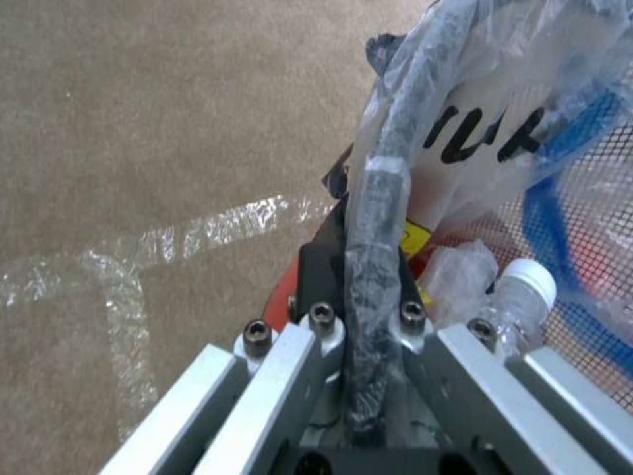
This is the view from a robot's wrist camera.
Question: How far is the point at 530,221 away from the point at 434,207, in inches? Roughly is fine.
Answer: I get 3 inches.

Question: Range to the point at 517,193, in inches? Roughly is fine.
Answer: It's about 7 inches away.

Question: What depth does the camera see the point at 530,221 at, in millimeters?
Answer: It's roughly 207 millimeters from the lens.

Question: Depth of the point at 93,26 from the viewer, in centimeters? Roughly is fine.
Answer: 55 centimeters.

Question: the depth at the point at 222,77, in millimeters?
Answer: I'd say 599 millimeters.

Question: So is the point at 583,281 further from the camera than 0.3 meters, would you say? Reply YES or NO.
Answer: NO

